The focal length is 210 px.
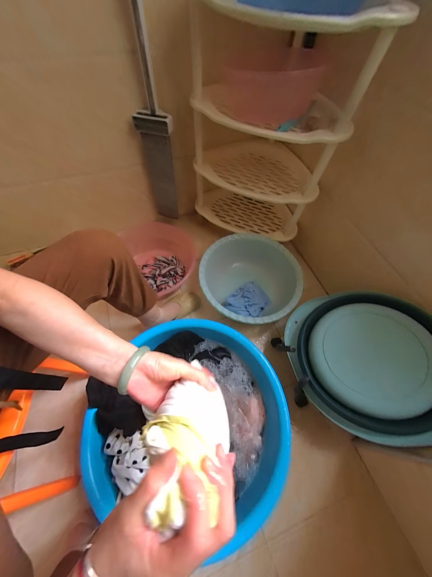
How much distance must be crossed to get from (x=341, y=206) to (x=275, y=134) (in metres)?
0.38

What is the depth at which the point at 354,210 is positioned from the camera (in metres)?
0.76

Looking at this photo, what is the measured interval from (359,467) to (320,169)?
0.88m

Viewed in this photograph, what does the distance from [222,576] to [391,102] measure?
3.997 feet

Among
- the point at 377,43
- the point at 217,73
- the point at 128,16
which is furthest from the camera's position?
the point at 217,73

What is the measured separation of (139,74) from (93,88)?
13.5cm

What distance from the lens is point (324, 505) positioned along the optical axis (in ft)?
1.95

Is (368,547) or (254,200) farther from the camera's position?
(254,200)

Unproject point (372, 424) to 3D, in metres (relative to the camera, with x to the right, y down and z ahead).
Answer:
(0.352, 0.306, 0.491)

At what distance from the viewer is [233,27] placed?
45.8cm

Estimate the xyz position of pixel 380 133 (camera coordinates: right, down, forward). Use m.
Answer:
(0.453, -0.429, 0.595)

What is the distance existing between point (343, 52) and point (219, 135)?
1.529ft

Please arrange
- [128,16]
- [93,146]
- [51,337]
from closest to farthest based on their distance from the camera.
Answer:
[51,337] → [128,16] → [93,146]

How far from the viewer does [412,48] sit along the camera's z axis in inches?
17.40

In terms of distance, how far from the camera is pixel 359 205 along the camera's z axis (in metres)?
0.74

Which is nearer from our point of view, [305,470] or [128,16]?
[128,16]

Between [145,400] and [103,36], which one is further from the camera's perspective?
[103,36]

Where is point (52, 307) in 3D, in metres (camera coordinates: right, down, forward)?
(-0.230, 0.026, 0.290)

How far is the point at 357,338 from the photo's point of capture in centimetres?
57.0

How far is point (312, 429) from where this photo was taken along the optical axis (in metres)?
0.67

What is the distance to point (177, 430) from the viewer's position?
22.0cm

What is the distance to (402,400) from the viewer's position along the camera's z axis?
482 mm

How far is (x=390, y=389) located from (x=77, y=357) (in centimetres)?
63.9
